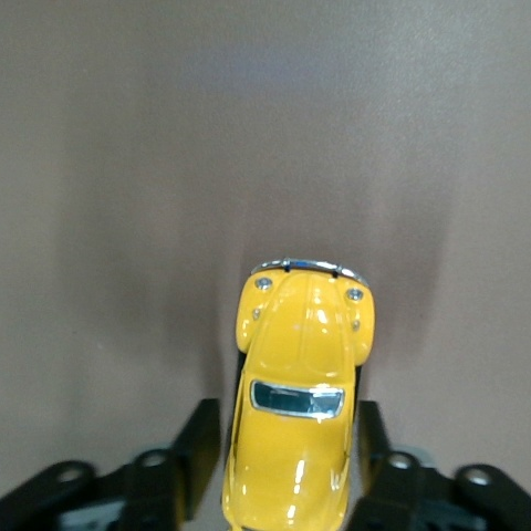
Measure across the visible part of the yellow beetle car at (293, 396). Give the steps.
Physical size ≈ 3.6 cm
Endpoints: (237, 392), (354, 402)
Size in the image = √((354 − 237)² + (402 − 392)²) = 117 px
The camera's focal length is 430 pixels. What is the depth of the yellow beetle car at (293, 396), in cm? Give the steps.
Distance = focal length × physical size / size in the image = 430 × 3.6 / 117 = 13.2 cm
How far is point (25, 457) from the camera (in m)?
0.162
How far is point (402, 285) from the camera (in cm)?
15.9
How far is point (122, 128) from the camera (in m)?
0.148
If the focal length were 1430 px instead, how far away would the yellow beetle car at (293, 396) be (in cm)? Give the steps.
Distance = focal length × physical size / size in the image = 1430 × 3.6 / 117 = 44.0 cm
